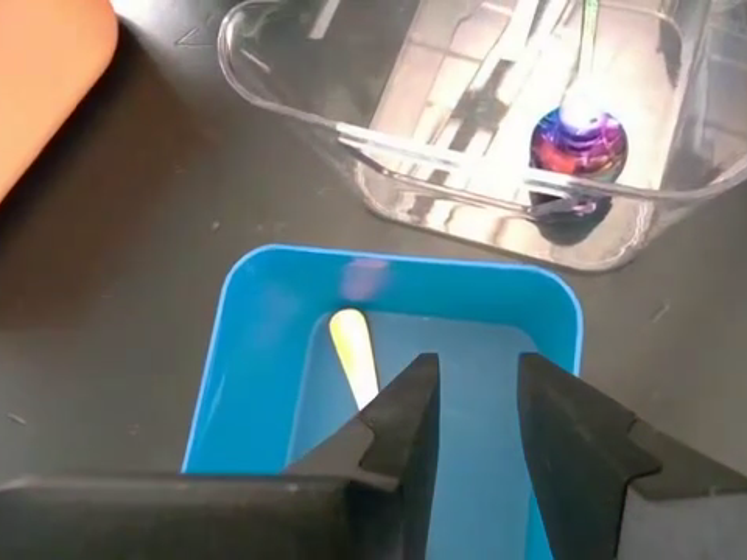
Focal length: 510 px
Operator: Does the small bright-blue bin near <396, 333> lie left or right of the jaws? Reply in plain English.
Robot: Looks like left.
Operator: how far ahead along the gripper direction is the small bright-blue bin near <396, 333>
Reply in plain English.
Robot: 124 millimeters in the pointing direction.
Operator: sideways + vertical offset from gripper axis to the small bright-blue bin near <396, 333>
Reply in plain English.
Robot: It's 27 millimeters left and 50 millimeters down in the gripper's frame.
